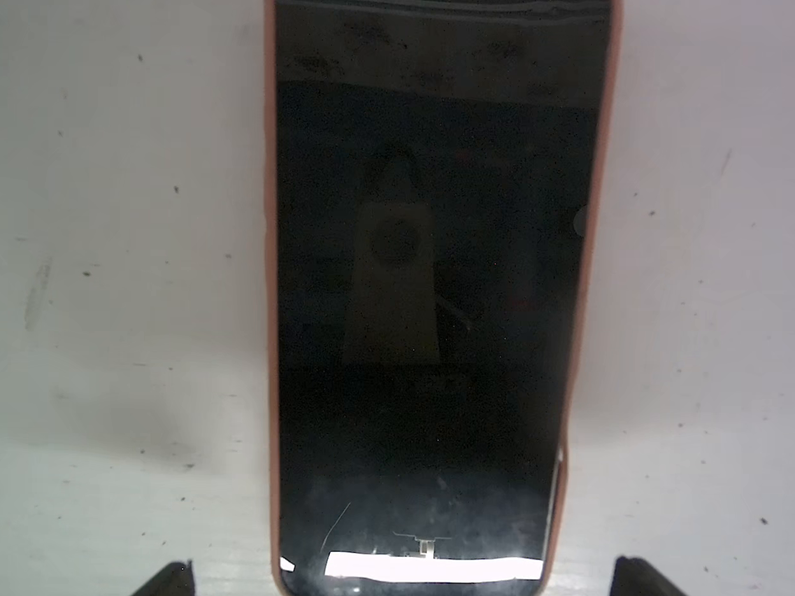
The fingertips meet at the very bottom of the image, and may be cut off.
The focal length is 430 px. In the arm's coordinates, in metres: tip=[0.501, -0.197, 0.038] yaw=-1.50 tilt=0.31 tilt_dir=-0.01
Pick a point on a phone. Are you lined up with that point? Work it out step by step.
Phone: pixel (438, 71)
Spot straight below the gripper: (401, 538)
Error right in the image ≈ 0.008 m
Error up in the image ≈ 0.103 m
Image right, in the arm's axes = (cos(yaw), sin(yaw)) = (cos(-1.50), sin(-1.50)) = (0.071, -0.997)
Image up, in the arm's axes = (-sin(yaw), cos(yaw)) = (0.997, 0.071)
Move = error right * image right + error up * image up = 0.008 * (0.071, -0.997) + 0.103 * (0.997, 0.071) = (0.103, -0.001) m
New position = tip + move = (0.501, -0.197) + (0.103, -0.001) = (0.604, -0.198) m
Length of the move = sqrt(0.103^2 + (-0.001)^2) = 0.103 m
Lined up (within 0.02 m)? 0.103 >= 0.02, so no
